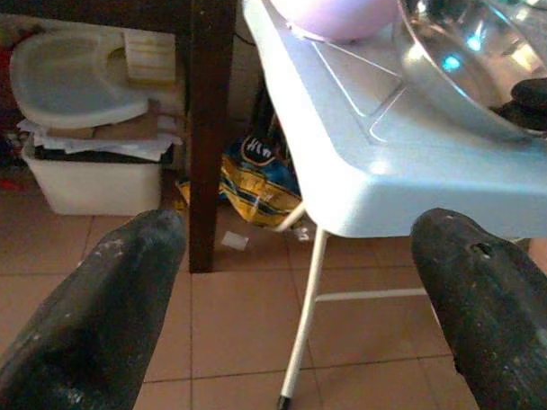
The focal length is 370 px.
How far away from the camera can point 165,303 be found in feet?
0.286

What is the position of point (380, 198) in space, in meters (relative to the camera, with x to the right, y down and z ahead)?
(0.057, -0.004, 0.197)

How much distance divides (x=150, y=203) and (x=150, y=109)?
25.3 centimetres

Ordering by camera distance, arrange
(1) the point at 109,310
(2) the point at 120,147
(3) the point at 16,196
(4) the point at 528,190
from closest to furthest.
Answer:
(1) the point at 109,310 < (4) the point at 528,190 < (2) the point at 120,147 < (3) the point at 16,196

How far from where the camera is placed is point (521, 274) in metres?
0.065

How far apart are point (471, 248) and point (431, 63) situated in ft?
0.570

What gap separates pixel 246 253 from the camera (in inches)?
39.64

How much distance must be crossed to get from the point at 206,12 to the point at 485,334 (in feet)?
1.774

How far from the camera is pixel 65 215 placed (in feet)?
3.310

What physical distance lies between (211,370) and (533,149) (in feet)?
2.468

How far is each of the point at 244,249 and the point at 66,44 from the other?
2.521 feet

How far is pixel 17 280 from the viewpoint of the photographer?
858 millimetres

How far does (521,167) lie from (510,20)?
15.6 cm

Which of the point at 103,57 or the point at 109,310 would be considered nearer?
the point at 109,310

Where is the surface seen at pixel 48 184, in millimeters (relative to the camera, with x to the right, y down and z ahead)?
(-557, -50, 910)

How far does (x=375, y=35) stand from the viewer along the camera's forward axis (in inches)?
13.68

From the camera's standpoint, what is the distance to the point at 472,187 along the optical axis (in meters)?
0.200

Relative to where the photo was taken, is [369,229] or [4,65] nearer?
[369,229]

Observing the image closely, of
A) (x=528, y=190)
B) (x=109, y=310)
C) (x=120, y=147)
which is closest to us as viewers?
(x=109, y=310)

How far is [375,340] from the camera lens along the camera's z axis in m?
0.891

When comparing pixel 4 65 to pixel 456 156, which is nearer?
pixel 456 156

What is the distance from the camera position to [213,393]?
2.527 ft

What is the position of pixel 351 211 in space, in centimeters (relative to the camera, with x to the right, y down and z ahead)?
(4.4, 0.4, 20.5)
